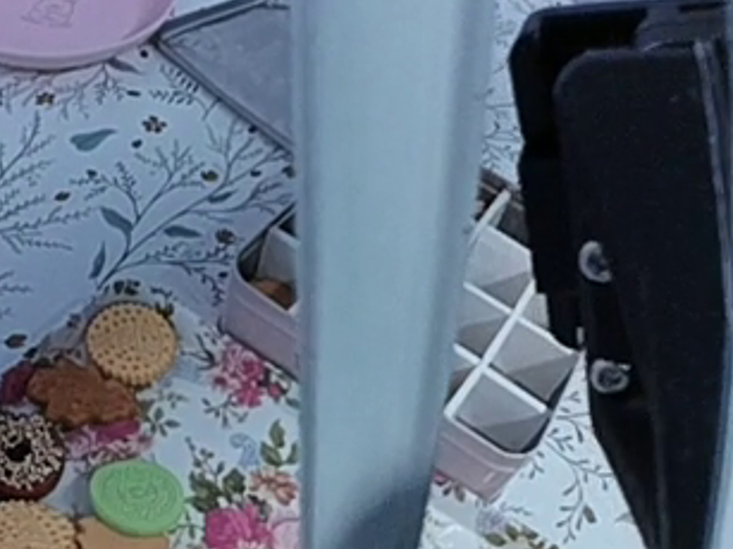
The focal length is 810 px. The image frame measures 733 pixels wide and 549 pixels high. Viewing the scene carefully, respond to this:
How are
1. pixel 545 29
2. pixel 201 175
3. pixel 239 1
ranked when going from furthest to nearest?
1. pixel 239 1
2. pixel 201 175
3. pixel 545 29

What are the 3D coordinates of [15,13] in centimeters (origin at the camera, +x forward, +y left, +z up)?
(57.1, 27.2, 20.3)

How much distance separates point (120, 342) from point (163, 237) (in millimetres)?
93

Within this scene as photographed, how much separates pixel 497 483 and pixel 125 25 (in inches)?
17.23

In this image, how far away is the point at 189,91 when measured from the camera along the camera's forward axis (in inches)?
22.42

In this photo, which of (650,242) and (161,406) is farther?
(161,406)

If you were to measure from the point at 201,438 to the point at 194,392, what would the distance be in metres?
0.027

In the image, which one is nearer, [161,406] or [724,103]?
[724,103]

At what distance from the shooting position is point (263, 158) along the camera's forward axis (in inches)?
21.40

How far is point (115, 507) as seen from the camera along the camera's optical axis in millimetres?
339

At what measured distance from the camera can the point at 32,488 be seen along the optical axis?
338 mm

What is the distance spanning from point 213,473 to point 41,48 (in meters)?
0.350

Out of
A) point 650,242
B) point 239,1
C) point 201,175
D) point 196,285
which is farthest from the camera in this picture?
point 239,1

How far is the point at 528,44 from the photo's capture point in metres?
0.127

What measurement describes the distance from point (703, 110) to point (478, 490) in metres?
0.331

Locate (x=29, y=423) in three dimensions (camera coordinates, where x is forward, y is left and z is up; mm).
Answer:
(355, 156, -71)

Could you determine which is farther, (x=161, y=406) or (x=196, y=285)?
(x=196, y=285)

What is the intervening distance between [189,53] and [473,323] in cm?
31.3

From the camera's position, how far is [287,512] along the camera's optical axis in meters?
0.382

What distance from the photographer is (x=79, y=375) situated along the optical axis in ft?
1.264

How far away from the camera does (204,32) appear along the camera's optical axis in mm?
619

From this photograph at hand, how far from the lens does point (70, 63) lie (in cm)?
54.5

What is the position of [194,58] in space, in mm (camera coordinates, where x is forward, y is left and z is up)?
(593, 129, 164)
